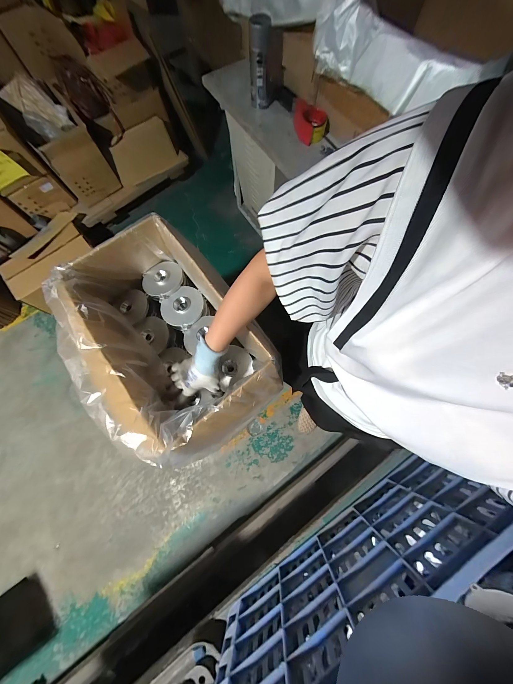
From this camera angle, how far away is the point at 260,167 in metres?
1.04

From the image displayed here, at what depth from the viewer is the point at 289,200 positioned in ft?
0.76

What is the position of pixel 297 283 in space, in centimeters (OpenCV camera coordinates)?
(4.6, -6.5, 27.6)

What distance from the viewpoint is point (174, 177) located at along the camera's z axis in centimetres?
164.0

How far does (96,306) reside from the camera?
1.754 ft

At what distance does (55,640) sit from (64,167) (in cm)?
219.5

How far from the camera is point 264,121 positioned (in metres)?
0.85

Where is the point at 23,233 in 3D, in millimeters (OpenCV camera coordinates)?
(-1355, -628, 1434)

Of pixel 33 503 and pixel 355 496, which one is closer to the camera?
pixel 355 496

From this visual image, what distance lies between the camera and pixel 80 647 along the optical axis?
3.393ft

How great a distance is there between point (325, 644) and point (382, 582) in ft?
0.34

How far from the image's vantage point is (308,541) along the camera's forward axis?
532mm

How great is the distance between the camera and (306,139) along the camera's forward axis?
807mm

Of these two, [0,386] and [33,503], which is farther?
[0,386]

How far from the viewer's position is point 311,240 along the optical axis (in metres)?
0.22

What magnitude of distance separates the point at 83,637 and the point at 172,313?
1.48 meters

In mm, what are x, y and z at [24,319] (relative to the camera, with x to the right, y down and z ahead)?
(-1356, -131, 1445)

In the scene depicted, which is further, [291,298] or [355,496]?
[355,496]

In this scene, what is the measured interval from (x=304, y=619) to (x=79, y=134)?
1982 mm

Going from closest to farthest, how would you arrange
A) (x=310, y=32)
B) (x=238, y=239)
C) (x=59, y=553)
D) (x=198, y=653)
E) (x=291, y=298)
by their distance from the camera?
(x=291, y=298)
(x=198, y=653)
(x=310, y=32)
(x=59, y=553)
(x=238, y=239)

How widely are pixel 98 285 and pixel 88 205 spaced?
1.25 meters

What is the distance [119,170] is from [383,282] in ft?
6.09

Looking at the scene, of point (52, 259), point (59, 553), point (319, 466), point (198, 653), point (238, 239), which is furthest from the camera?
point (238, 239)
